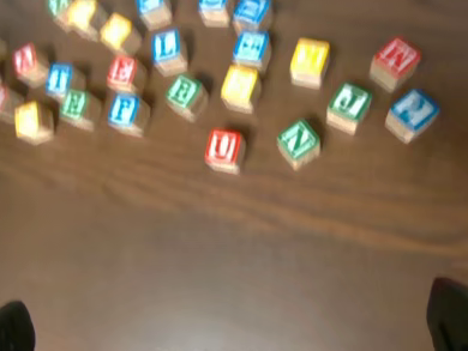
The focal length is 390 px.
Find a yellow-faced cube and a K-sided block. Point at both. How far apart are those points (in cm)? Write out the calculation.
Yellow-faced cube: at (312, 49), depth ≈ 37.1 cm
K-sided block: at (349, 103), depth ≈ 34.9 cm
Difference in the image plane ≈ 6.2 cm
Depth difference = 37.1 - 34.9 = 2.2 cm
Straight-line distance = sqrt(difference in the image plane^2 + depth difference^2) = sqrt(6.2^2 + 2.2^2) = 6.6 cm
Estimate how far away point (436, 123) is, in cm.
35.5
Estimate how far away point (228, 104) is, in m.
0.41
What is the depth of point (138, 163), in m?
0.43
